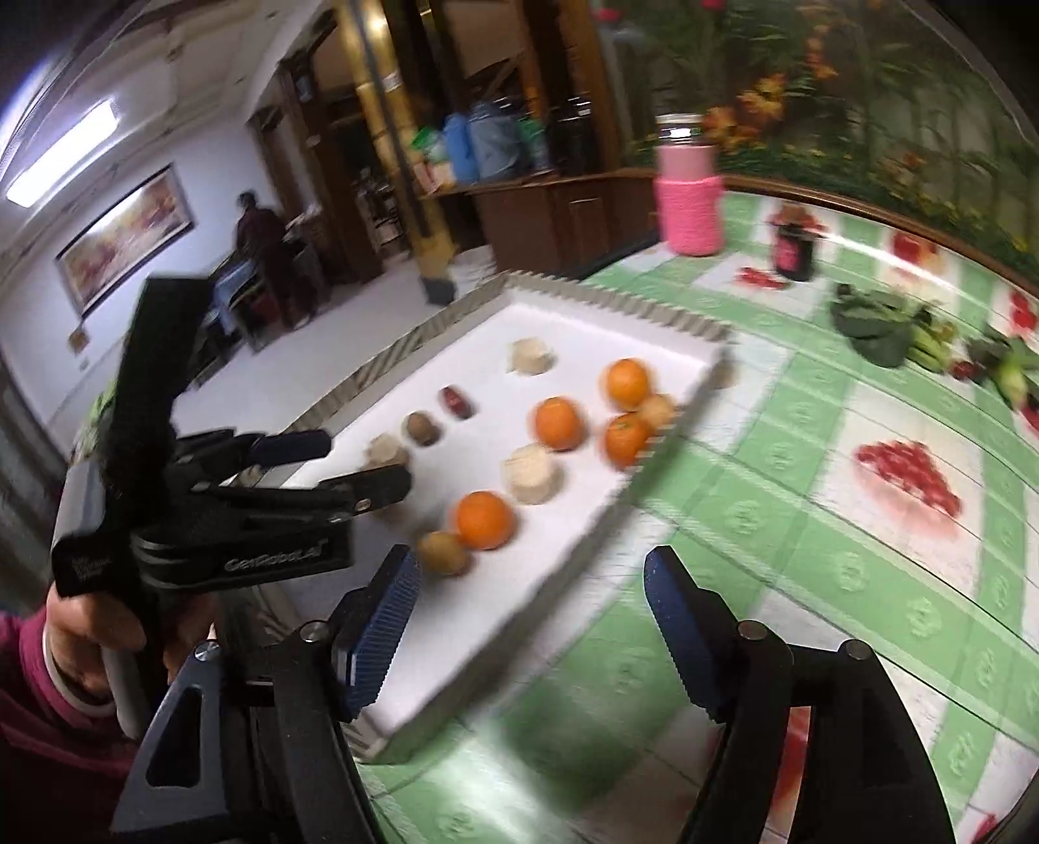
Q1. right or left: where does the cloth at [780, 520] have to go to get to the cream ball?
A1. Left

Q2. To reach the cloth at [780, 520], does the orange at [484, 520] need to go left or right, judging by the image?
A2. Right

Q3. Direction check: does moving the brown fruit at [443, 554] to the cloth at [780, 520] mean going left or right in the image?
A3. Right

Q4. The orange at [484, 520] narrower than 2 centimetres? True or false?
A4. False

